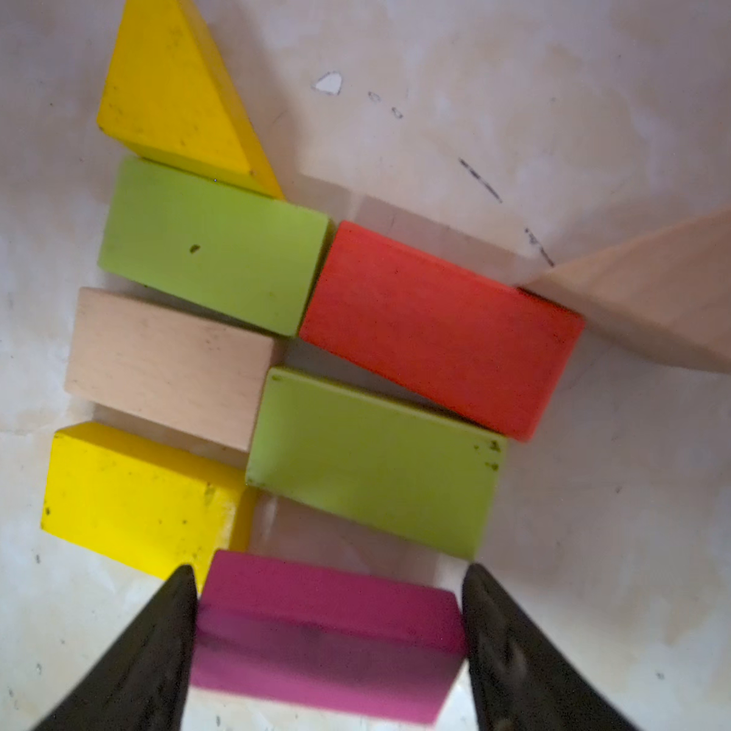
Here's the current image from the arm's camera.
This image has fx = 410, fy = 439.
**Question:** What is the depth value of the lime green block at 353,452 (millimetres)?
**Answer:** Somewhere near 105 millimetres.

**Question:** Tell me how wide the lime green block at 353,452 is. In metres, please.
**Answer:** Around 0.03 metres across.

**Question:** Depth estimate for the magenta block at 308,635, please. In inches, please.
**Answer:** Roughly 3 inches from the viewpoint.

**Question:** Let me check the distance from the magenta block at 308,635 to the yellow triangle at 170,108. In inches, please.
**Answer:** Close to 4 inches.

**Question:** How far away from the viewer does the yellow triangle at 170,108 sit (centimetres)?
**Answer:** The camera is 9 centimetres from the yellow triangle at 170,108.

